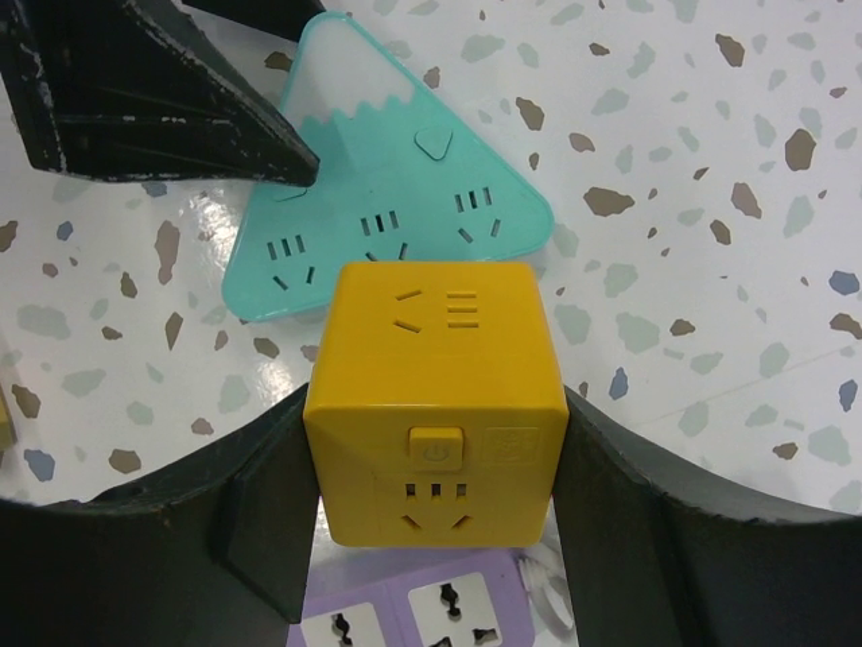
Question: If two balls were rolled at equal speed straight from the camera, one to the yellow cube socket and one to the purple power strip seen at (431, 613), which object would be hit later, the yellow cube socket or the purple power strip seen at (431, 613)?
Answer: The purple power strip.

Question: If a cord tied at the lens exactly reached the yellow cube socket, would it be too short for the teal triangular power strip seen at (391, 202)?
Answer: Yes.

